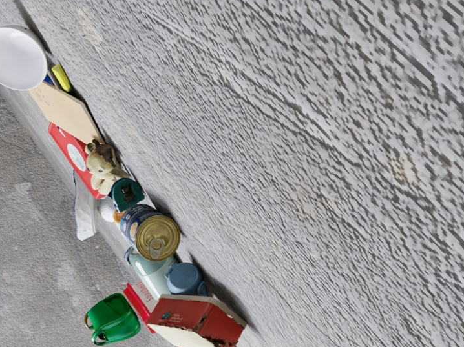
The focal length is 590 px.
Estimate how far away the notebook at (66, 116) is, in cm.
110.1
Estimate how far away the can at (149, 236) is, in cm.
98.4
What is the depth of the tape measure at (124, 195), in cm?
103.0
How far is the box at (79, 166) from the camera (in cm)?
121.2
